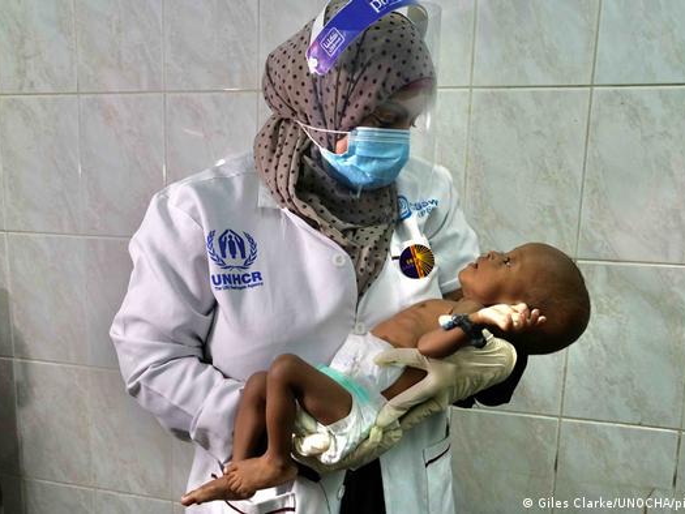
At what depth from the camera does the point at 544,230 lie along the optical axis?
4.71ft

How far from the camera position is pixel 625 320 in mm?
1427

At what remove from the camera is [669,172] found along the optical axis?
1.35m

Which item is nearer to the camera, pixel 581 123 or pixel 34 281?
pixel 581 123

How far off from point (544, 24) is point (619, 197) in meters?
0.50

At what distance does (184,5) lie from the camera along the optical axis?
58.9 inches

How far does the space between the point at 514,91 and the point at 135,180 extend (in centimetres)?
117

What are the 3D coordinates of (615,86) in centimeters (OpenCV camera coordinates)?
(70, -44, 134)

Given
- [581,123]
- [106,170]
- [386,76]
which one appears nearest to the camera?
[386,76]

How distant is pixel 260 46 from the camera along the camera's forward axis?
1.48m

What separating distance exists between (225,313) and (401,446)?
0.42m

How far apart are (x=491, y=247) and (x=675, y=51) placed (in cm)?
65

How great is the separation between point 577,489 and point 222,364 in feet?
3.87

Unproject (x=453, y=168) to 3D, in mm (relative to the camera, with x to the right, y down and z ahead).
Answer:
(314, -250, 1458)

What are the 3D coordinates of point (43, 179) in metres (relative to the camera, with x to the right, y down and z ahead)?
(-0.99, -0.26, 1.66)

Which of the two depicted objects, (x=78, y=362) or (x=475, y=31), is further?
(x=78, y=362)

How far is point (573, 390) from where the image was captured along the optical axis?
1482 mm

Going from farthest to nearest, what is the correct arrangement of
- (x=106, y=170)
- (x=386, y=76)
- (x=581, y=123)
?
1. (x=106, y=170)
2. (x=581, y=123)
3. (x=386, y=76)

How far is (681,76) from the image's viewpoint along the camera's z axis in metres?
1.31

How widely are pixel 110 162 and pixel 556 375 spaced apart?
151 centimetres

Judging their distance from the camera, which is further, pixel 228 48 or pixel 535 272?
pixel 228 48

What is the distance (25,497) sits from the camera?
1870 mm

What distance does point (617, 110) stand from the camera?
4.43ft
